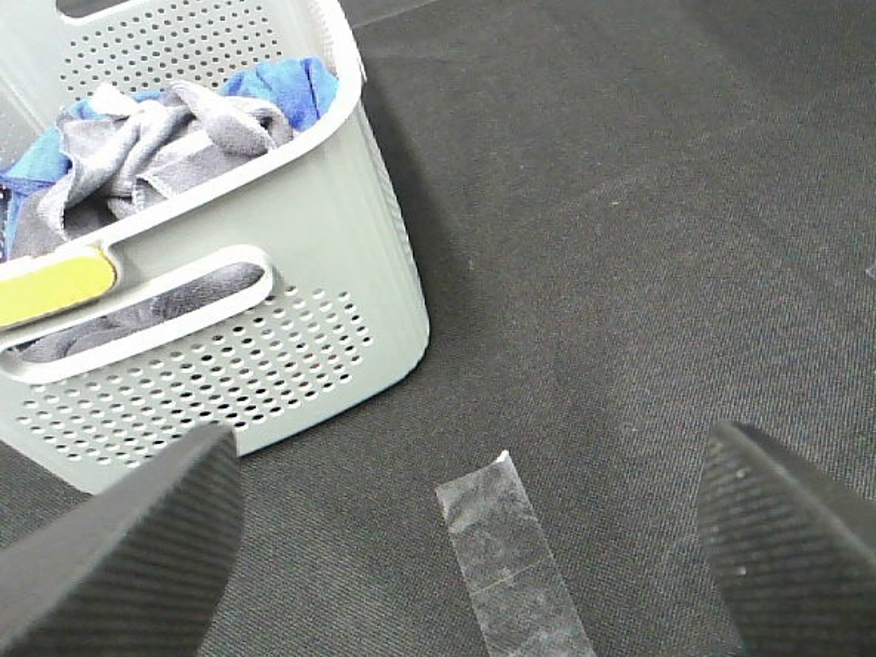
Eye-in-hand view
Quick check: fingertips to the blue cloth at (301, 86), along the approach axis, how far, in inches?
17.0 in
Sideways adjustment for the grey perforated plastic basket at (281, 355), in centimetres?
left: 9.3 cm
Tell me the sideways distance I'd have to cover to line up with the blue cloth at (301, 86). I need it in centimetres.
left: 11.3 cm
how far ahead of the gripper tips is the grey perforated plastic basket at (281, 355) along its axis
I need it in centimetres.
23.7 cm
